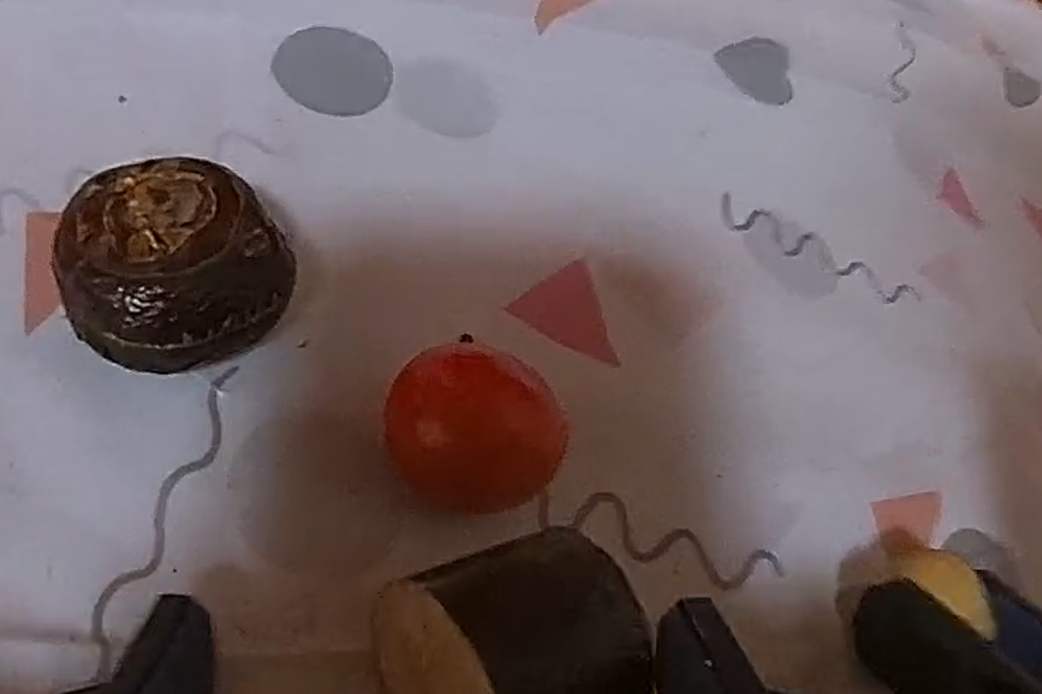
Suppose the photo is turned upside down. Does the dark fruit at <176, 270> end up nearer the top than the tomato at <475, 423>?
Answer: no
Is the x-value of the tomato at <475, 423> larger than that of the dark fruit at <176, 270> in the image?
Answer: yes
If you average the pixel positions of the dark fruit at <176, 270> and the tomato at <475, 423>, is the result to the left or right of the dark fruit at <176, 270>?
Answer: right
